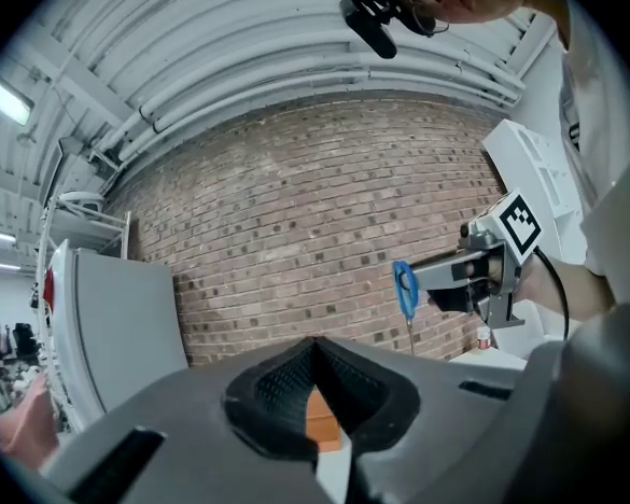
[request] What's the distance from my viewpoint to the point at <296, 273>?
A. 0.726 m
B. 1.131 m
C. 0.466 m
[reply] A
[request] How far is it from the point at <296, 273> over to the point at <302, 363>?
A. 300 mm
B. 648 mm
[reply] B
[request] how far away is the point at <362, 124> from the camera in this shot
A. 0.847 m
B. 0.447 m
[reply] A
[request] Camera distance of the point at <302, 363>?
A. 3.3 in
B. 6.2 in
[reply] A
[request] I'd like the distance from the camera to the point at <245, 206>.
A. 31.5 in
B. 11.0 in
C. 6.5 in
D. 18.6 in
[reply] A
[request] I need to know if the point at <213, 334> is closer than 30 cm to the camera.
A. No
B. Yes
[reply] A
